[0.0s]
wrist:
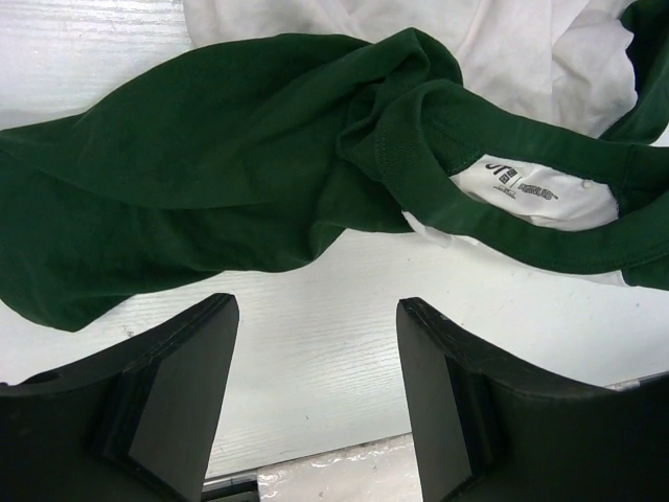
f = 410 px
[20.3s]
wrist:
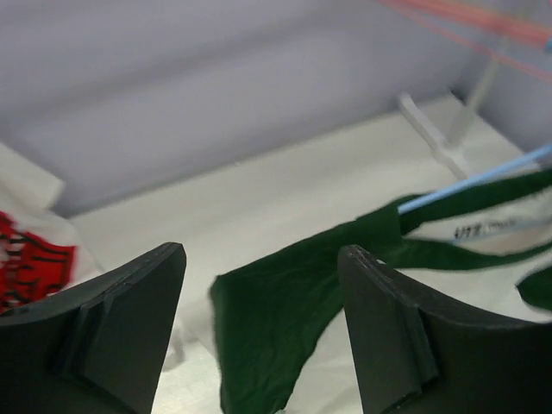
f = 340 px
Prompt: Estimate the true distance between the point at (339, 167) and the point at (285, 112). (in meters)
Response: roughly 0.163 m

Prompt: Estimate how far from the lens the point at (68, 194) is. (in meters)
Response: roughly 0.635 m

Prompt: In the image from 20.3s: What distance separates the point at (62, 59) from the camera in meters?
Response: roughly 0.464 m

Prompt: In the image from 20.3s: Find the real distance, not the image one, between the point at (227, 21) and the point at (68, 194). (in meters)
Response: roughly 0.428 m

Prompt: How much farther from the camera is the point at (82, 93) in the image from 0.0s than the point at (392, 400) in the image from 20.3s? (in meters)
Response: 0.135 m

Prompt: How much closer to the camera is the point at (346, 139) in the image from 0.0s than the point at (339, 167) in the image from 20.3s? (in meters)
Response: 0.512 m

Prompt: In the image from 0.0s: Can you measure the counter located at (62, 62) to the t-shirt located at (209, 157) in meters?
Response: roughly 0.094 m

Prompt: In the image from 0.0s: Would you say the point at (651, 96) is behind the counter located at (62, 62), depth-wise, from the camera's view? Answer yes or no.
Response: yes

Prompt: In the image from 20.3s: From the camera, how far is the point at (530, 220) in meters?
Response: roughly 0.240 m

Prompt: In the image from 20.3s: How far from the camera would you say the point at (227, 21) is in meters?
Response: roughly 0.519 m

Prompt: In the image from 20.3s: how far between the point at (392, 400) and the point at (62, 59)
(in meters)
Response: roughly 0.561 m

